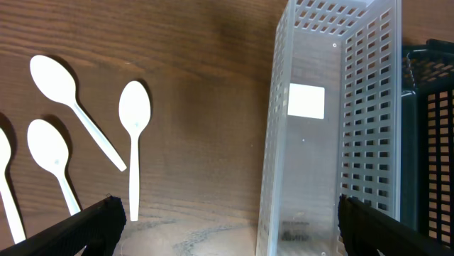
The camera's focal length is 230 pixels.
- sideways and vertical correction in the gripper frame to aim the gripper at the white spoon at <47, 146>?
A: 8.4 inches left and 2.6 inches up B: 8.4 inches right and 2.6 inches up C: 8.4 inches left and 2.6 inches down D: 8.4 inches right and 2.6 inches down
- C
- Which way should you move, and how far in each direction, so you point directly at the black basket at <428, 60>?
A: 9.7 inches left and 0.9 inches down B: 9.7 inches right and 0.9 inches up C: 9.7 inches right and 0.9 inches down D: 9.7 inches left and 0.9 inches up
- B
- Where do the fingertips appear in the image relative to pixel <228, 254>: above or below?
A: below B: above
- B
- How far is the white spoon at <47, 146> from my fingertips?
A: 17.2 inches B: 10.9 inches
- B
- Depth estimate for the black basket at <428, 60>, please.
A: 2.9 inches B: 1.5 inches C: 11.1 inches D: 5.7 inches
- C
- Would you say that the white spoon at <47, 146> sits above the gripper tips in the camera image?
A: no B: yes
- B
